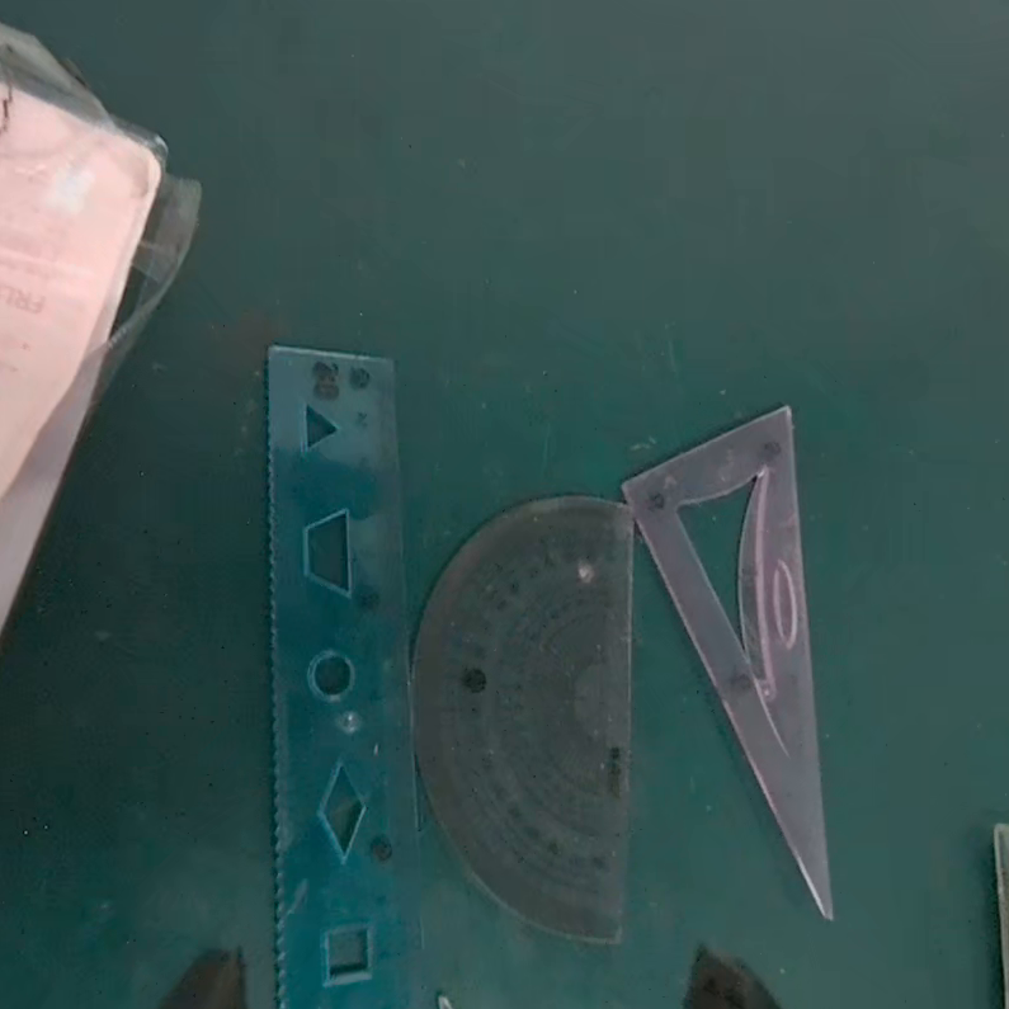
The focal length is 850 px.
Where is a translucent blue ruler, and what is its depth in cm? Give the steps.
Location: (343, 746)
Edge pixels: (275, 769), (413, 767)
Size in pixels = √((413 - 275)² + (769 - 767)²) = 138 px
Real size ≈ 2.9 cm
Distance from the camera = focal length × real size / size in pixels = 850 × 2.9 / 138 = 17.9 cm
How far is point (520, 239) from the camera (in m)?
0.229
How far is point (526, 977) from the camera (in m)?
0.182
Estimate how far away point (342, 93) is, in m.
0.217
